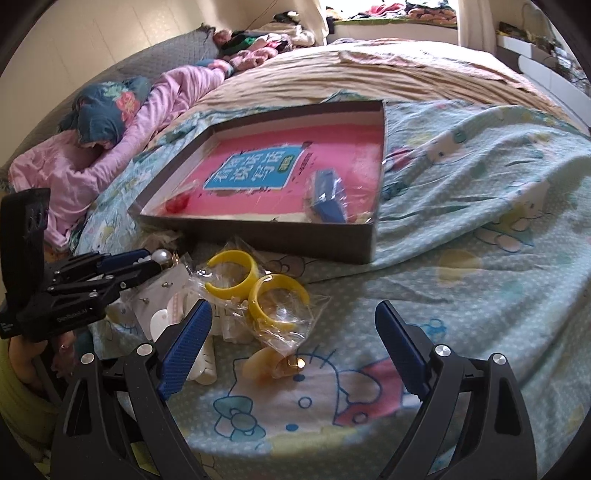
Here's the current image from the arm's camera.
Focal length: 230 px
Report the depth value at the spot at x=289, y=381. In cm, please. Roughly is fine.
11 centimeters.
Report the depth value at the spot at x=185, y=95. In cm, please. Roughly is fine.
80 centimeters.
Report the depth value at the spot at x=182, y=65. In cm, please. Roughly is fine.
122 centimeters.
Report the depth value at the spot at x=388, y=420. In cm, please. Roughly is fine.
8 centimeters.
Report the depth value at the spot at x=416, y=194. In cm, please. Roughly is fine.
18 centimeters.
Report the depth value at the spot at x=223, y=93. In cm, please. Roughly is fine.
78 centimeters.
